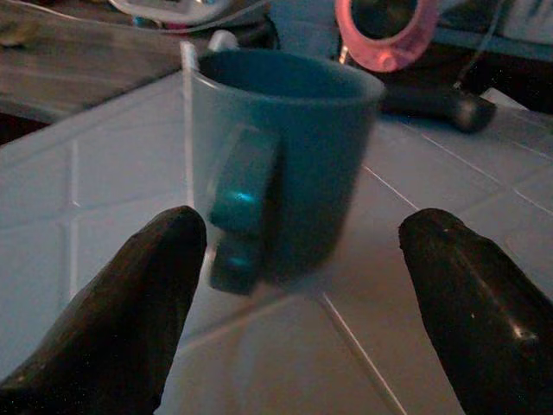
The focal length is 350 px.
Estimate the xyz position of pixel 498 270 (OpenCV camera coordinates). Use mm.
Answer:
(43, 13, 67)

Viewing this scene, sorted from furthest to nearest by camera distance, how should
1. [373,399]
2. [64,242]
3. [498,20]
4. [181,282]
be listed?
[498,20], [64,242], [373,399], [181,282]

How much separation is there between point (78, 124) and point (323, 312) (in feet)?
0.84

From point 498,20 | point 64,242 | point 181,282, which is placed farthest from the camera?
point 498,20

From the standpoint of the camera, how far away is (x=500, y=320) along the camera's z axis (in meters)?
0.06

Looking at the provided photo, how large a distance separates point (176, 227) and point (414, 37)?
0.36 m

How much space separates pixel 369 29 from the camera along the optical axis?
38.4cm

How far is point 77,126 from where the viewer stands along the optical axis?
283 mm

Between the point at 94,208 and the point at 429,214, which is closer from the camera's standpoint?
the point at 429,214

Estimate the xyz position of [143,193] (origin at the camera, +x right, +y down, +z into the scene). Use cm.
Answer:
(-8.2, -0.6, 21.4)

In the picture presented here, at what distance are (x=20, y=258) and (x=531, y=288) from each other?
19.4 centimetres

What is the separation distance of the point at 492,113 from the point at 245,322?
318 millimetres

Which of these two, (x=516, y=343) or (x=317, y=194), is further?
(x=317, y=194)

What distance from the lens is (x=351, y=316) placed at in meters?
0.15

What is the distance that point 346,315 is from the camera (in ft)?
0.49

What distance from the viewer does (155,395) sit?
2.79 inches

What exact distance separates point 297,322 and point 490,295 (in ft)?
0.30

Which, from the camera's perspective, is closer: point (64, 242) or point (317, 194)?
point (317, 194)

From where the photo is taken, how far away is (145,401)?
67mm

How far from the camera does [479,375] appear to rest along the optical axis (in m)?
0.07

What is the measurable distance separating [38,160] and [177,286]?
8.39 inches

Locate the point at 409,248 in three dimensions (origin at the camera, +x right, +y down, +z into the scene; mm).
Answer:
(36, 12, 96)

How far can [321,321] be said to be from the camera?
145 mm
